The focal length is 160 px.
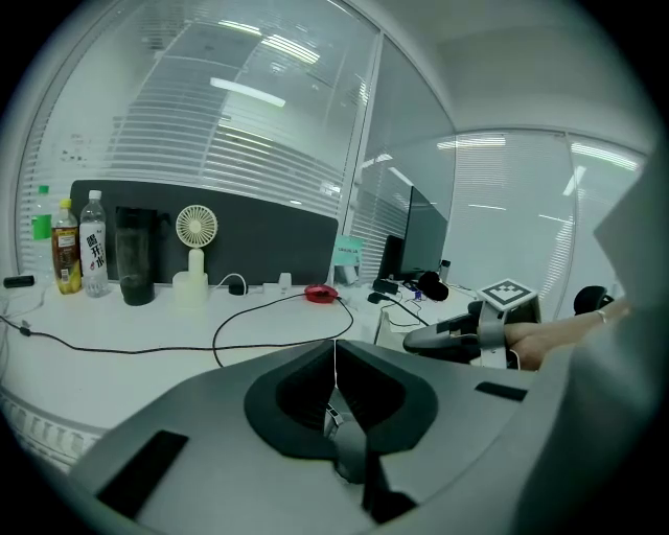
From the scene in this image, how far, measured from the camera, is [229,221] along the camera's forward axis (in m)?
0.338

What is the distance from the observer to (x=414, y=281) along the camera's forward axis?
89.6 cm

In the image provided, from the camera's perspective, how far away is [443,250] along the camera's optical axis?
53.51 inches

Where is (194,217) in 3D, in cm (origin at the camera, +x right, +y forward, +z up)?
(-28.2, 25.5, 9.8)

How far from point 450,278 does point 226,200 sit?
169.7 centimetres

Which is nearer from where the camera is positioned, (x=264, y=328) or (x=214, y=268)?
(x=264, y=328)

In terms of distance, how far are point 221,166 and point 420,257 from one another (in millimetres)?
882

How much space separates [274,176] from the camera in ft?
1.442

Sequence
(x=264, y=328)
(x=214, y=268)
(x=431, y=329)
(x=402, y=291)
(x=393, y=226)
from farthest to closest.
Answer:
(x=393, y=226)
(x=402, y=291)
(x=214, y=268)
(x=264, y=328)
(x=431, y=329)

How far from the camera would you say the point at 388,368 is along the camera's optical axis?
6.2 centimetres

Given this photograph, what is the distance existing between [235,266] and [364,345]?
400 millimetres

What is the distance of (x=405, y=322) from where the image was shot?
1.340ft

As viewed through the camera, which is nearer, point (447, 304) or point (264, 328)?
point (264, 328)

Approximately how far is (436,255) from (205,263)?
3.719 feet

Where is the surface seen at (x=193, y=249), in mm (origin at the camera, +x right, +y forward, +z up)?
(-303, 278, 35)

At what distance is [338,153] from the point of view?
53.3 centimetres

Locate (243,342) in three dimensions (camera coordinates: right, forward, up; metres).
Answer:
(-0.150, 0.228, -0.129)

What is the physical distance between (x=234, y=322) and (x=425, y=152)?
1362 mm

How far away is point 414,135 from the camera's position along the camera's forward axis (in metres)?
0.756

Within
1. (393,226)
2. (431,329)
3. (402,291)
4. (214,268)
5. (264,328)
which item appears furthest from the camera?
(393,226)

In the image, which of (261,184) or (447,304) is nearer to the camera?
(261,184)

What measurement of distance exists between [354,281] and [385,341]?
0.387 m

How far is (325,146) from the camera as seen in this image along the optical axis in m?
0.501
